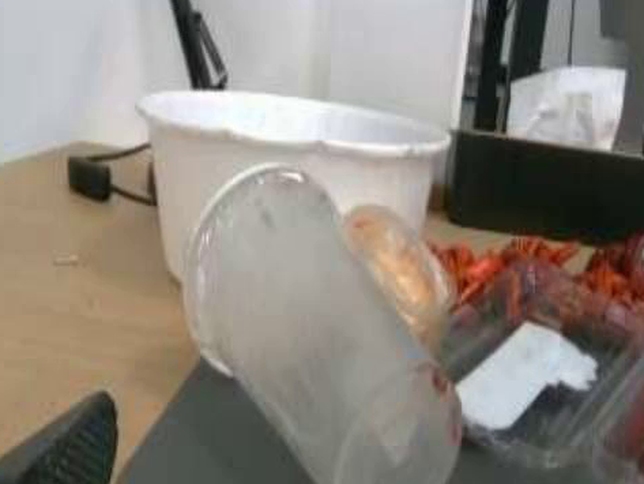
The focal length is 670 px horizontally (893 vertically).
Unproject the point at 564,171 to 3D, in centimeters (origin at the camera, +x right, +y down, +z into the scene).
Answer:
(25.1, -5.3, 69.2)

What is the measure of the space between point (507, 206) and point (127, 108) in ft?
1.601

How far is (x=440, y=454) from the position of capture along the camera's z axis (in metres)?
0.248

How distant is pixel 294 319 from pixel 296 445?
0.037 metres

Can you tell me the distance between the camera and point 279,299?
27.2cm

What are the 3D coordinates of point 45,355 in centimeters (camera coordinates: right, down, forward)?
(-14.9, 4.6, 35.7)

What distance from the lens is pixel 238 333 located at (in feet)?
0.943

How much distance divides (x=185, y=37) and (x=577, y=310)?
18.23 inches

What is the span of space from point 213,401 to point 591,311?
0.847ft

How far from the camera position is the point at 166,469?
272 millimetres

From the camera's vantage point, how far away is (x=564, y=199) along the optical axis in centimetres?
70.1

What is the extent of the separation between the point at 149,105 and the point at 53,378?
0.573 feet

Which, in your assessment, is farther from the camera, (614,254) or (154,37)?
(154,37)

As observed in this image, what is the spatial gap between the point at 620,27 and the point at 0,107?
120.7 cm

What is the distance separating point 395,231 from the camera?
1.222 ft

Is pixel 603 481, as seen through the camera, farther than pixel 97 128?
No

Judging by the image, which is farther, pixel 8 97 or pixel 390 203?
pixel 8 97

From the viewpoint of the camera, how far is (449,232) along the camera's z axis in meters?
0.700

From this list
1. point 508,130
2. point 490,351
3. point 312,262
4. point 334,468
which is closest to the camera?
point 334,468

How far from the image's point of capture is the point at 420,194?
17.12 inches

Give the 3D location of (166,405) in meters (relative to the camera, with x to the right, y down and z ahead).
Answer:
(-0.076, 0.061, 0.323)

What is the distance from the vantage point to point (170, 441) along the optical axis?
11.48 inches

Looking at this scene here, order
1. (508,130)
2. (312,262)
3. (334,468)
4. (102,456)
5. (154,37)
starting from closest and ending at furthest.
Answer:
1. (102,456)
2. (334,468)
3. (312,262)
4. (508,130)
5. (154,37)
